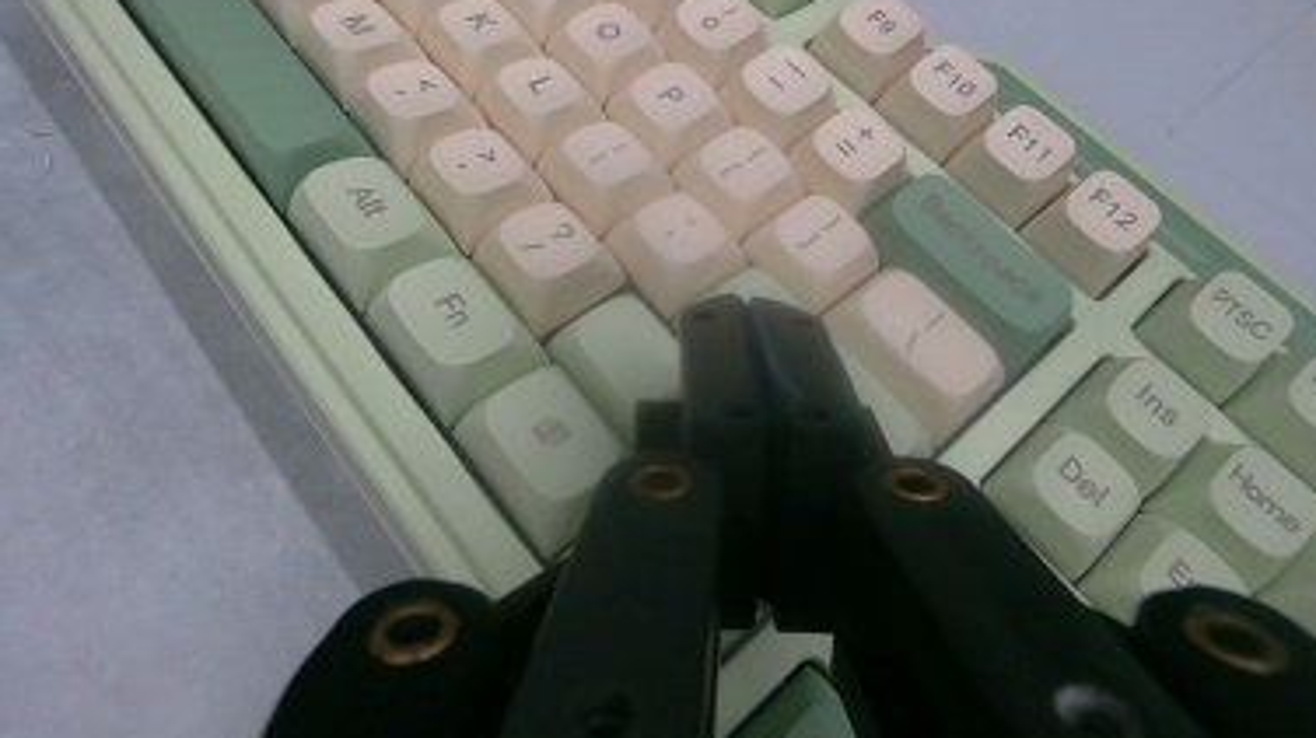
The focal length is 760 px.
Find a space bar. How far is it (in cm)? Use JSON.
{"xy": [288, 131], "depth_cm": 11.9}
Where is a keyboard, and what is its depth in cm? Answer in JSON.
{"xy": [498, 134], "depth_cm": 13.3}
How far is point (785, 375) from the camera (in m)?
0.084
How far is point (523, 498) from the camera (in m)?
0.100
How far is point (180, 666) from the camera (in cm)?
10.4
